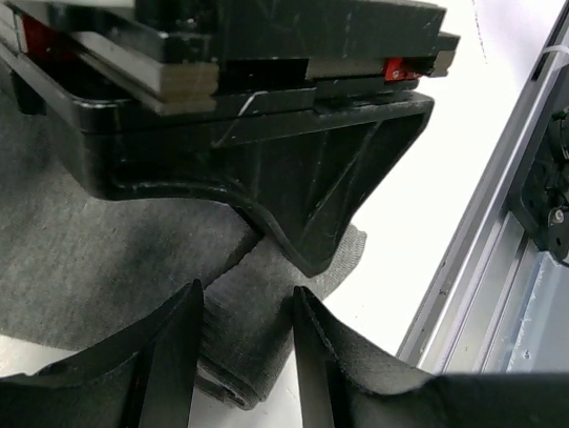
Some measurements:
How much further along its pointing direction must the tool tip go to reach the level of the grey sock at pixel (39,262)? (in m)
around 0.005 m
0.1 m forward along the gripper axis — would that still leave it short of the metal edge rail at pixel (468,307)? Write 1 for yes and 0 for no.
0
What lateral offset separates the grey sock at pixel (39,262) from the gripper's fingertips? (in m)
0.074 m left
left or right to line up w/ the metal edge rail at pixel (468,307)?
right
